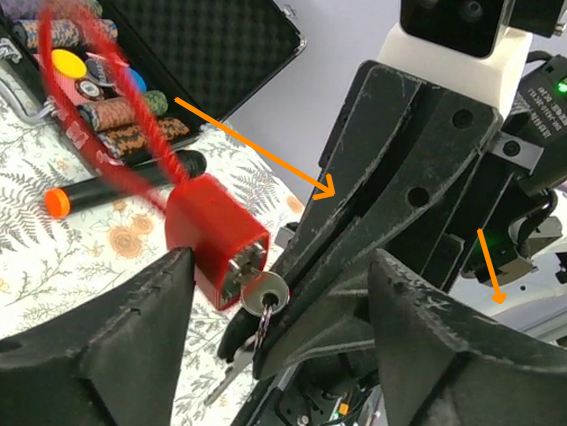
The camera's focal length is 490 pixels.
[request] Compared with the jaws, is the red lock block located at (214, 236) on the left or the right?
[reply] Left.
